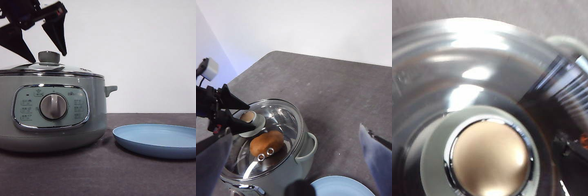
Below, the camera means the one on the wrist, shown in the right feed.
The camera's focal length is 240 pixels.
The knob seen at [491, 161] is located 26 mm from the end effector's fingertips.
